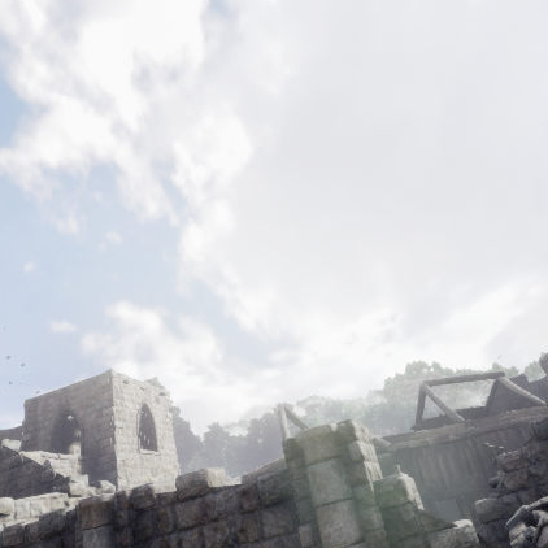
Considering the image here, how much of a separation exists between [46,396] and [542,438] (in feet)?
81.5

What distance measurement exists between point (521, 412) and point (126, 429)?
21101 millimetres

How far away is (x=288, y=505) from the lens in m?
6.60

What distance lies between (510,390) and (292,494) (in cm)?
2231

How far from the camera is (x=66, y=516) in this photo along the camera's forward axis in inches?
323

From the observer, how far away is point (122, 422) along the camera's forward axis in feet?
73.7

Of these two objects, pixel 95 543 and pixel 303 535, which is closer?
pixel 303 535

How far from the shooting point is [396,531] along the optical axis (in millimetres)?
5823

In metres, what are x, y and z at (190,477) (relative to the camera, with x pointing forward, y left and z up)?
(7.47, 1.58, -3.92)

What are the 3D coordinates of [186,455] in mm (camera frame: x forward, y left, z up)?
(61258, 13420, -28537)

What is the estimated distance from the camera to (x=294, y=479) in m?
6.52

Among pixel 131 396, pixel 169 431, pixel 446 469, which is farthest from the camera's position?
pixel 169 431

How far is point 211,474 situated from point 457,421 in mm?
17472

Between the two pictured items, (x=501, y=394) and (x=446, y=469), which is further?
(x=501, y=394)

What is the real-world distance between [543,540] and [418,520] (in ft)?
5.32

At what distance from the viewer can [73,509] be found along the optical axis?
27.0ft

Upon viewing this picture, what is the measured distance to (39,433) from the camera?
23014mm

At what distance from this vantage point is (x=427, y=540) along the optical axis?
5605 millimetres

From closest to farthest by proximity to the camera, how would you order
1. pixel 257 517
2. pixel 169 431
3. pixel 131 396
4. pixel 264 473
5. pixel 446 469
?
1. pixel 257 517
2. pixel 264 473
3. pixel 446 469
4. pixel 131 396
5. pixel 169 431

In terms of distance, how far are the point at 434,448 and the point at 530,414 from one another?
535 centimetres

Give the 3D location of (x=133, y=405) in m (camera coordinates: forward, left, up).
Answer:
(23.96, 8.26, -8.05)

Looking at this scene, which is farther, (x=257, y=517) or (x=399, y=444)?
(x=399, y=444)

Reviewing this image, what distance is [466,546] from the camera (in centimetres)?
537
